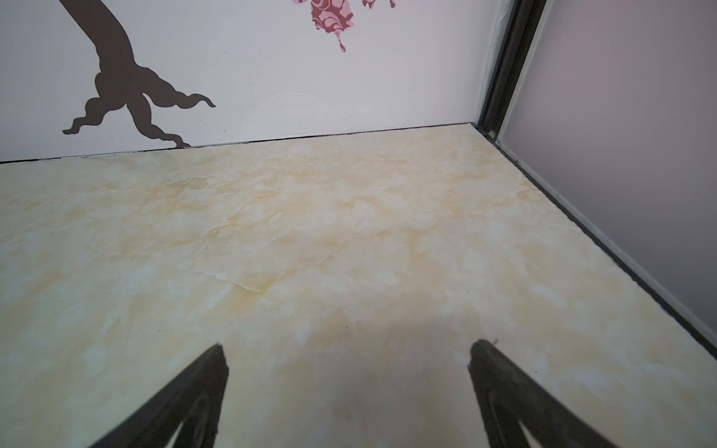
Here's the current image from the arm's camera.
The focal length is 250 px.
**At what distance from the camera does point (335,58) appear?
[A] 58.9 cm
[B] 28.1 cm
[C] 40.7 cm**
C

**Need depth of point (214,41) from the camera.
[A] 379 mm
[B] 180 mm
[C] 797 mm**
A

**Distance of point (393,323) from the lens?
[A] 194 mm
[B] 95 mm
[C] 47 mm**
A

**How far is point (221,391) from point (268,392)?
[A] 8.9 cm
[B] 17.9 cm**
A

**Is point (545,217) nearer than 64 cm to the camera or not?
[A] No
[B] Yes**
B

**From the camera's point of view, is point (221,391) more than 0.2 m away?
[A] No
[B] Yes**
A

